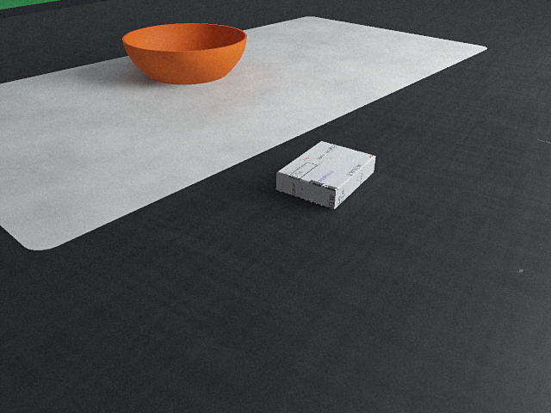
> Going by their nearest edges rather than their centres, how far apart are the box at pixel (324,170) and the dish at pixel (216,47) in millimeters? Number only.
174
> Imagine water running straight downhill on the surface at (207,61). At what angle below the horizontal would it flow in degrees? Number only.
71
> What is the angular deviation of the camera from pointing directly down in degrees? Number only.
58
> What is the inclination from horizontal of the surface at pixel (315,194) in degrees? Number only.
90
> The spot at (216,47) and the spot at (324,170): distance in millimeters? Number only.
306
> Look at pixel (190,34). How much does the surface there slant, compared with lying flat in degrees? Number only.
71
